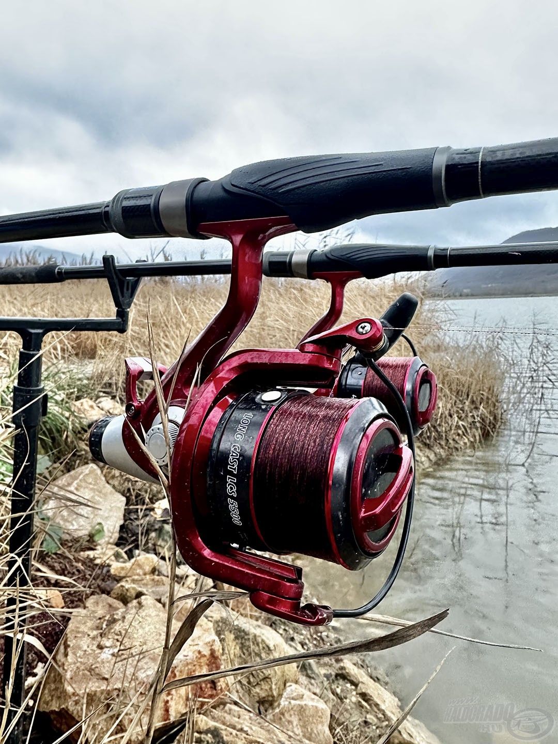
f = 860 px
Query: From where this photo was taken, how far away is the fishing reel @ (x=277, y=451) (m)?
Result: 0.389
Query: From where this photo was taken, how far away is the black spool lip @ (x=345, y=481) (m)?
Result: 0.369
Query: From where this photo was taken, how far away is the reel spool @ (x=305, y=475) (m)?
Result: 0.378
Query: how wide the fishing reel @ (x=277, y=451) is (m)?
Result: 0.149
Query: Tell me if the reel spool @ (x=305, y=475) would slide into a 0.2 m opening without touching the sides.
Result: yes
Query: How far is the fishing reel @ (x=277, y=451) away from the black spool lip @ (x=345, y=481) (m)?
Result: 0.037
Query: Need to know how long the reel spool @ (x=305, y=475) is before moving on. Use m.
Result: 0.106
